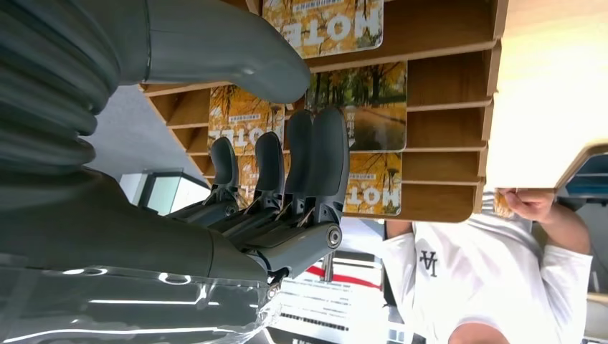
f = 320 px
If I'm looking through this camera, how far away is the spot at (323, 31)? Round it.
=> 0.14 m.
Find the depth of the spot at (310, 41). Round it.
=> Roughly 0.15 m from the viewpoint.
Quick check: how far is the spot at (323, 31) from the spot at (343, 17)? Round it.
=> Around 0.01 m.
need distance the spot at (355, 173) to the spot at (310, 41)
Round it.
=> They're about 0.09 m apart.
Is the spot at (310, 26) further away from the camera than the spot at (355, 147)? Answer yes or no.
=> no
